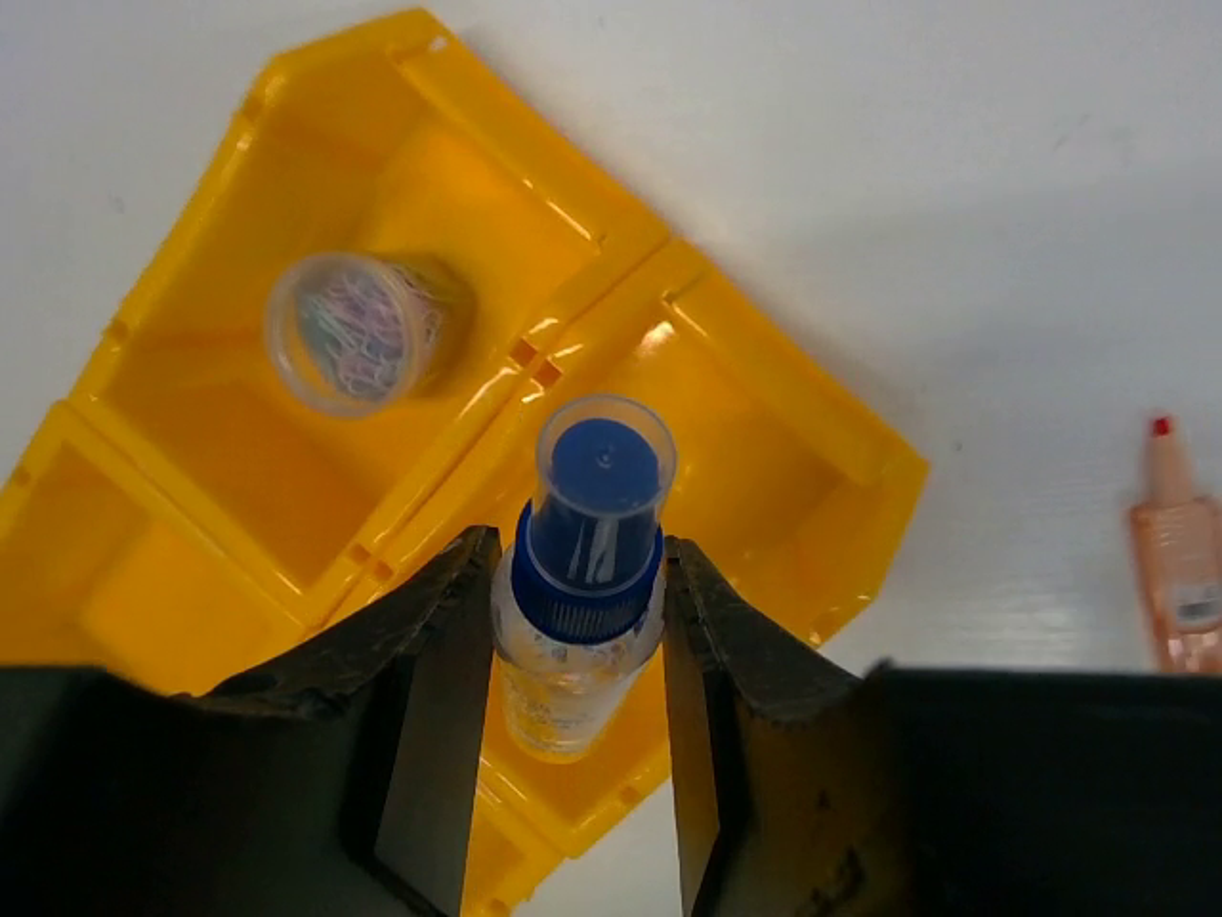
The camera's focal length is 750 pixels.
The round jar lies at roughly 27cm from the camera.
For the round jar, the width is 6cm.
